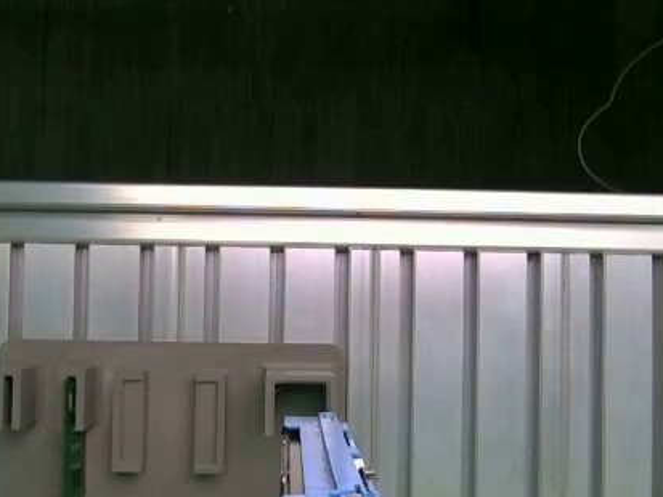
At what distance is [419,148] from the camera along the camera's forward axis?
4.146ft

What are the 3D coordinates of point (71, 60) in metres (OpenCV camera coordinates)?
(-0.509, -0.369, 1.230)

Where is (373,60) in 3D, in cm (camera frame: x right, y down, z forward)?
(8.0, -36.7, 127.0)

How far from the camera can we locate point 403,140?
126.3cm

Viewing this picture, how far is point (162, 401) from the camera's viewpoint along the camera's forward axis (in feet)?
1.19

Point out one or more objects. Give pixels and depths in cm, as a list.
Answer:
- green memory stick [71,489]: 34.0 cm

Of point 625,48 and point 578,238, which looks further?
point 625,48

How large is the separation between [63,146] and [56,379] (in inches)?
38.24

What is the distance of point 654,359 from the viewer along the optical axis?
15.82 inches

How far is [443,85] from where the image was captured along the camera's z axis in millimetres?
1276

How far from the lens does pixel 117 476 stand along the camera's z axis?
0.36 m

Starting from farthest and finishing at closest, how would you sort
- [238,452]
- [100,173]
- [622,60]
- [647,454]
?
[622,60]
[100,173]
[647,454]
[238,452]

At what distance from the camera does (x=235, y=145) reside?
4.068ft

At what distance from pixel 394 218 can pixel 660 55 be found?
1.17 meters

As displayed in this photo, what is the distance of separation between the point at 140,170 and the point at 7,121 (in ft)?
0.92

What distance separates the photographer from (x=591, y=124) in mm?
1293

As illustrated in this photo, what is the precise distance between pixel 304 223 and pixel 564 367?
7.27 inches

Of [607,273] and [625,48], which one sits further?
[625,48]
